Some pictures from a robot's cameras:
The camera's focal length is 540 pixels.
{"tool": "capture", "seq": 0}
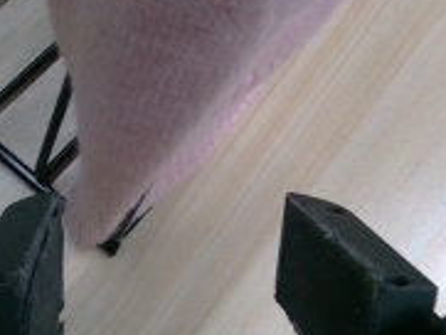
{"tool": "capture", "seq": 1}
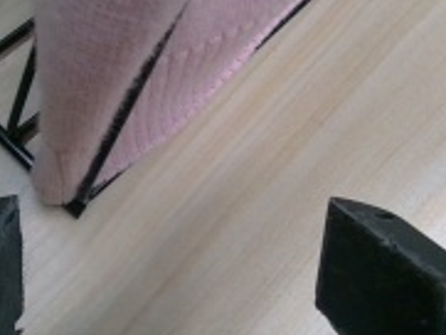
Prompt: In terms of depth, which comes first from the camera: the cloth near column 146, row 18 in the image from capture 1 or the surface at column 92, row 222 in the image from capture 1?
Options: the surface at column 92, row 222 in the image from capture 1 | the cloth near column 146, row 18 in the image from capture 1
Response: the cloth near column 146, row 18 in the image from capture 1

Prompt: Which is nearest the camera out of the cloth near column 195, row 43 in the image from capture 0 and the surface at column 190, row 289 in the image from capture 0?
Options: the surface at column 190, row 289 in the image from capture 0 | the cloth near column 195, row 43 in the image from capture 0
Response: the cloth near column 195, row 43 in the image from capture 0

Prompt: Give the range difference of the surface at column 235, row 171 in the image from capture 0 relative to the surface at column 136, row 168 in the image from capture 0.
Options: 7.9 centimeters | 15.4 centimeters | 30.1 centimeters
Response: 7.9 centimeters

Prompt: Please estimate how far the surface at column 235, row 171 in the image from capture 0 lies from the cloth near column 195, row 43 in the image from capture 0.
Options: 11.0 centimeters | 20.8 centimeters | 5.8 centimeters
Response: 11.0 centimeters

